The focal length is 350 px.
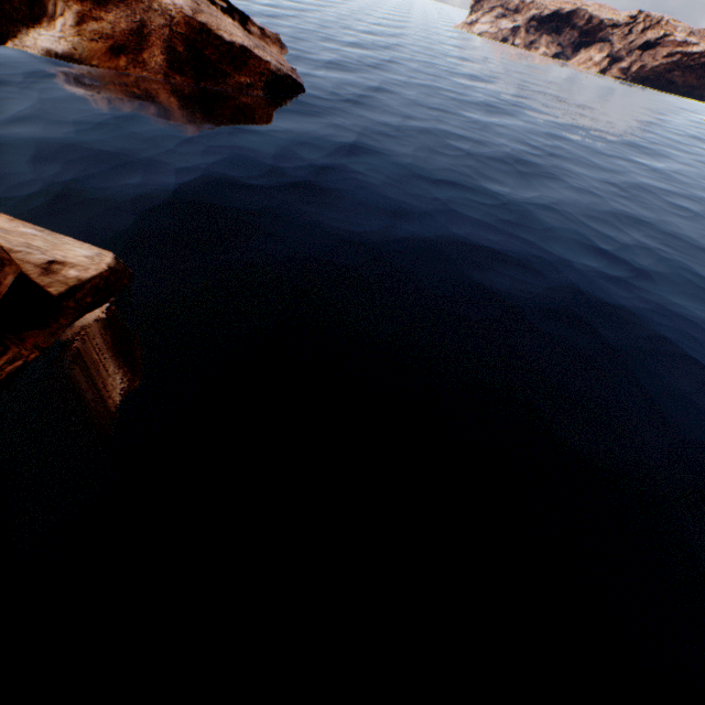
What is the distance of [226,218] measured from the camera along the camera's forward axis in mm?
15625

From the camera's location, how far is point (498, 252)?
722 inches

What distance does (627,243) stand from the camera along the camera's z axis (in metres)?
22.4

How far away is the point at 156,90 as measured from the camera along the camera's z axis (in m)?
24.9

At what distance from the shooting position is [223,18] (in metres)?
29.4

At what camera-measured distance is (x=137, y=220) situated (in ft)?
46.9

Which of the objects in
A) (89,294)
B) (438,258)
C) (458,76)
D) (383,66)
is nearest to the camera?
(89,294)

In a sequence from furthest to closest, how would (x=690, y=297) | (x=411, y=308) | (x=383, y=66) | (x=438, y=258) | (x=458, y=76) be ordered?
(x=458, y=76), (x=383, y=66), (x=690, y=297), (x=438, y=258), (x=411, y=308)

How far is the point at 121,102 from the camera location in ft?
72.8

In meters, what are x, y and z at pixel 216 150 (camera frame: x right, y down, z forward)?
(-7.77, -11.54, 20.12)

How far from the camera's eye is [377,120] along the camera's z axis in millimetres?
30359

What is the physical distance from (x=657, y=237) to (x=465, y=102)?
2953 centimetres

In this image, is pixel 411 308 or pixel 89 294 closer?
pixel 89 294

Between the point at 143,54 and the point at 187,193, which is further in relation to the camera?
the point at 143,54

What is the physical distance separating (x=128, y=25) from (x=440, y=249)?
2877cm

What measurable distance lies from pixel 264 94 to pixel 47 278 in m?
28.7

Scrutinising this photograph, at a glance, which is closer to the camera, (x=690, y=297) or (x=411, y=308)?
(x=411, y=308)

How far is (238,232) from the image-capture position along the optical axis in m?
15.1

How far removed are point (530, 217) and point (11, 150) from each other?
90.2 feet

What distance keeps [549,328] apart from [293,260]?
1099 cm

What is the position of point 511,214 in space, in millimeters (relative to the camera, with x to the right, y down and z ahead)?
(9984, -8671, 22109)

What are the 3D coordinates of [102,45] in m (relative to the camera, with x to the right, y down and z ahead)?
(-18.00, -22.14, 25.44)

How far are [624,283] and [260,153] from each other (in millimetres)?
21597
